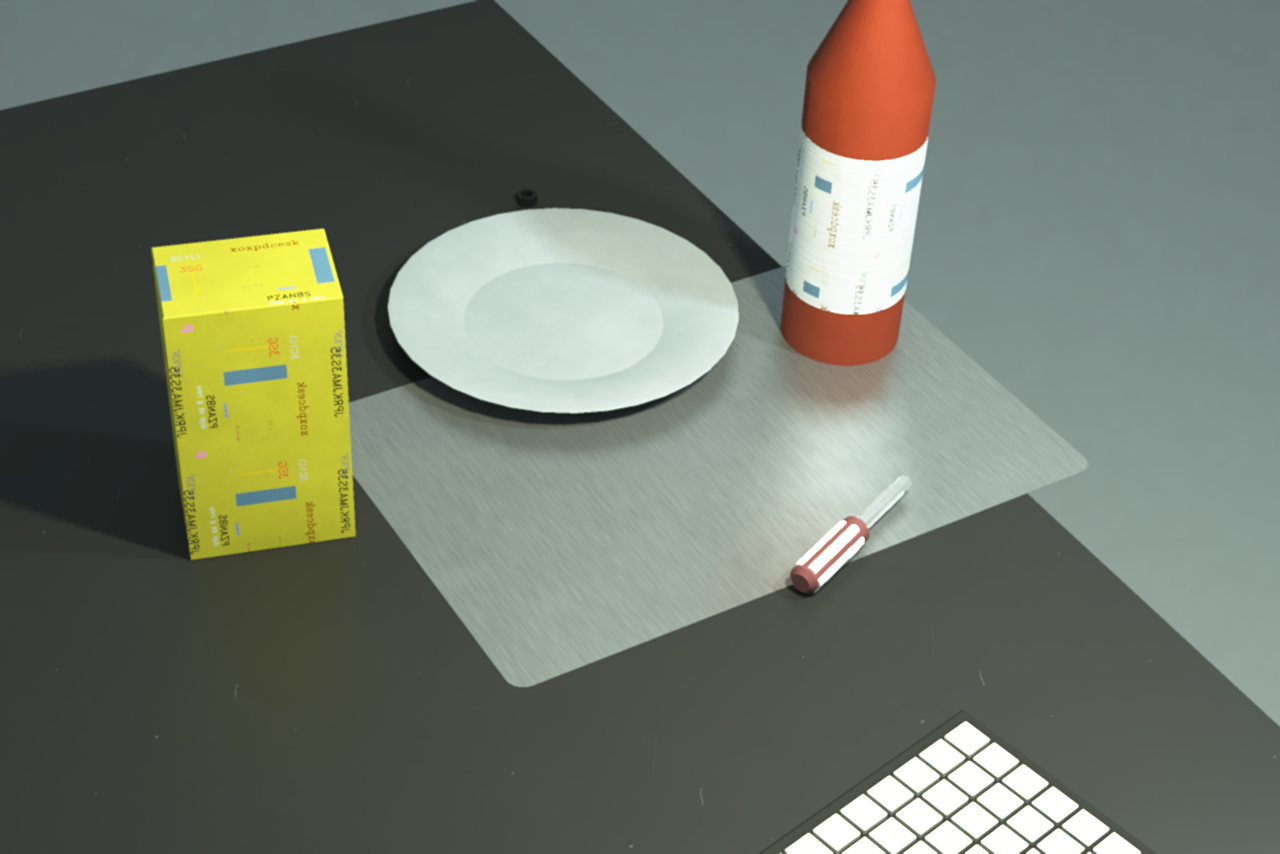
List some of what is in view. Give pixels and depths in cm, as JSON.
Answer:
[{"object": "plate", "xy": [563, 310], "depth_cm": 138.0}, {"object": "box", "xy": [257, 391], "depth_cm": 112.9}]

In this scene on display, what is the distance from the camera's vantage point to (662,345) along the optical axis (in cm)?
135.3

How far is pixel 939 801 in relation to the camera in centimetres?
105.3

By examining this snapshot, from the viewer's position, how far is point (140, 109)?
1559 millimetres

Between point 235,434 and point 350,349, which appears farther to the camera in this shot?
point 350,349

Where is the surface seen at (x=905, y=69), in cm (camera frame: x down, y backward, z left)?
(-20.5, -123.6, -15.2)

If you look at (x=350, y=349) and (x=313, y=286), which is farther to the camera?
(x=350, y=349)

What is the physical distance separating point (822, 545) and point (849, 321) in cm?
19.2

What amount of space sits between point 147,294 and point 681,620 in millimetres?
442

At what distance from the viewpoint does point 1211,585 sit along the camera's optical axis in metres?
2.151

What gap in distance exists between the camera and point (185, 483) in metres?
1.154

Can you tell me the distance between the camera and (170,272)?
1.117 meters

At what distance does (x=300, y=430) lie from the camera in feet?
3.782

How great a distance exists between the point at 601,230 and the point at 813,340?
0.179m

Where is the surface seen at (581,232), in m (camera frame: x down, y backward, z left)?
(-0.130, -1.437, 0.039)

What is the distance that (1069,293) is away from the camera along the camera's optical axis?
8.330ft

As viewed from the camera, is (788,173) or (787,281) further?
(788,173)

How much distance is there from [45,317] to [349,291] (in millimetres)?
191
